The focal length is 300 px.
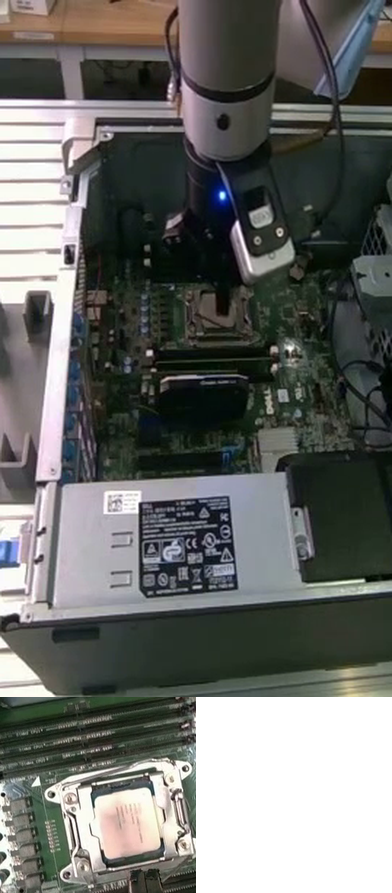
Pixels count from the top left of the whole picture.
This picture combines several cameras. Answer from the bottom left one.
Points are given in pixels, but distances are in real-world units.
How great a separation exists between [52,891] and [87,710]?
0.411 feet

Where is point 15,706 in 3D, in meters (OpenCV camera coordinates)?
(-0.056, -0.061, 0.202)

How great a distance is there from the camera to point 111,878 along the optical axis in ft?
0.679

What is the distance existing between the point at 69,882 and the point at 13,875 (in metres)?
0.038

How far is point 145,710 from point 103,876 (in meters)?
0.118

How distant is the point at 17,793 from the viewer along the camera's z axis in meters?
0.206

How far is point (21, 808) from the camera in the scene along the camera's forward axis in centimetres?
20.0

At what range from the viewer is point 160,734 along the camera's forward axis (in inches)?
7.86

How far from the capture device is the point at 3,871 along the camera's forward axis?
21.0 centimetres

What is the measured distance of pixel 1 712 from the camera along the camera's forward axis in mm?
202

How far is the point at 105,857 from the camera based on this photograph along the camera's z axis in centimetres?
20.4

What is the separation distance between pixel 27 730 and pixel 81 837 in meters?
0.081

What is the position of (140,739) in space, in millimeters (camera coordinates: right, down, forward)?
(29, -39, 201)

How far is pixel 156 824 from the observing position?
0.198m
